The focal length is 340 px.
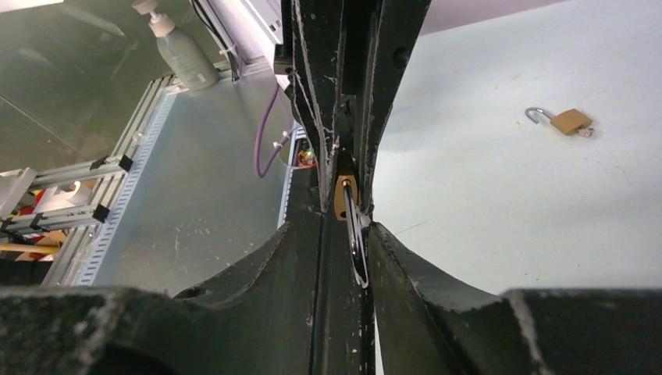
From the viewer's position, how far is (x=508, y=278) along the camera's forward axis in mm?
374

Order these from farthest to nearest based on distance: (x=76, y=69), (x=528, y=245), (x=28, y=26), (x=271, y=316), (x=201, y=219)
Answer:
(x=76, y=69) → (x=28, y=26) → (x=201, y=219) → (x=528, y=245) → (x=271, y=316)

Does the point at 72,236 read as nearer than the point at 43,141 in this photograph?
Yes

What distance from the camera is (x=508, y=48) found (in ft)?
1.88

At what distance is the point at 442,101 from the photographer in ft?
1.81

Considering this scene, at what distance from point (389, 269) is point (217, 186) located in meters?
0.55

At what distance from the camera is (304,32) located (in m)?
0.14

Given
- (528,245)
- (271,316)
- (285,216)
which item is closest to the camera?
(271,316)

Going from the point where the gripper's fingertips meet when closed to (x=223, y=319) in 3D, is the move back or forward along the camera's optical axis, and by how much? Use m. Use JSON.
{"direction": "back", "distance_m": 0.101}

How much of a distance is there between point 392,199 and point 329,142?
1.081 ft

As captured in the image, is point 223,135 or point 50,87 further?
point 50,87

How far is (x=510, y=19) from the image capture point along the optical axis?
0.61m

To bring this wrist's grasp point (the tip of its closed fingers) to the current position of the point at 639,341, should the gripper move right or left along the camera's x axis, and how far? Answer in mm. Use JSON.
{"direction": "right", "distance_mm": 30}

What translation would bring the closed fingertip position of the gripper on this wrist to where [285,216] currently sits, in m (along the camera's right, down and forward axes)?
(-0.073, 0.025, 0.363)

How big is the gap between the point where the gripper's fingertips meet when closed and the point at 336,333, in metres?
0.29

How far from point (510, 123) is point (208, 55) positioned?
0.68 m

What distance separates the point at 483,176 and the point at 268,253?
1.366ft

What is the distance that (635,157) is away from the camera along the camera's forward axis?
1.329ft

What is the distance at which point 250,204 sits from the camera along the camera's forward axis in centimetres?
55.1

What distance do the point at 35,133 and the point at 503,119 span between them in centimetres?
164.0

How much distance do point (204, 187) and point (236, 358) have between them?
1.920 feet

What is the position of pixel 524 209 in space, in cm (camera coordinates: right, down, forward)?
(23.5, 2.6, 41.1)

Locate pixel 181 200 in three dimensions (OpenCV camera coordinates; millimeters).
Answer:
(-276, 21, 607)

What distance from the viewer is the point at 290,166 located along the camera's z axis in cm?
56.9

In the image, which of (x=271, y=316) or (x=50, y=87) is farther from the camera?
(x=50, y=87)

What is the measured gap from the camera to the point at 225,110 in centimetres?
72.3

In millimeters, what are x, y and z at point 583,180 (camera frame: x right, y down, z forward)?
(307, -11, 409)
